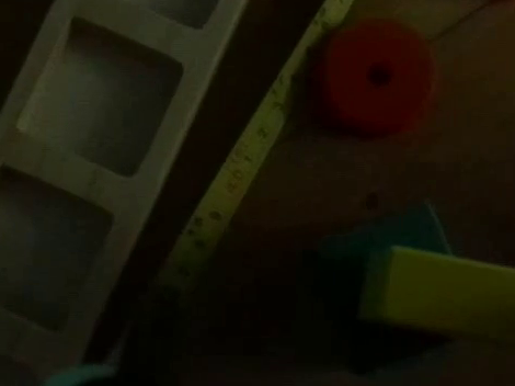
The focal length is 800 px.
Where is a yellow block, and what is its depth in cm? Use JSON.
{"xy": [431, 292], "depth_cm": 16.0}
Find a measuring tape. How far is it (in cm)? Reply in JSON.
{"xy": [212, 218], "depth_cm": 25.1}
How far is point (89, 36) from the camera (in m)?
0.26
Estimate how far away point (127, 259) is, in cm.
25.0
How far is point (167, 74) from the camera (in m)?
0.25
